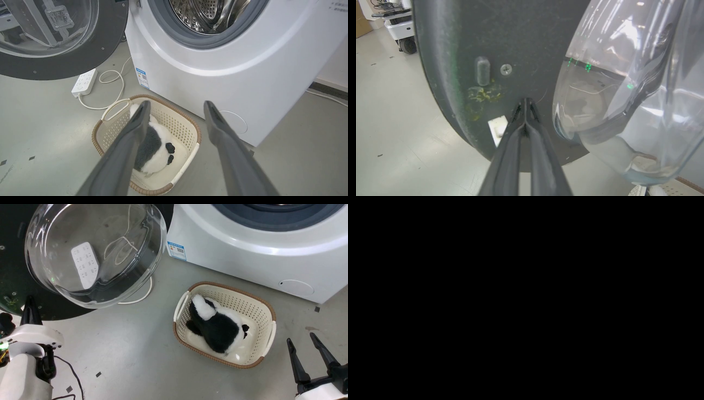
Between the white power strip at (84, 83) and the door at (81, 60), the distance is 0.434 m.
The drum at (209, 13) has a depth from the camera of 0.655 m.
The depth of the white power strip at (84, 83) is 0.777 m.
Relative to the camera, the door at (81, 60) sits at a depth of 0.414 m.
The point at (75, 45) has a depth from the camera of 0.374 m.
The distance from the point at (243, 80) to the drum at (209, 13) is 0.486 m.
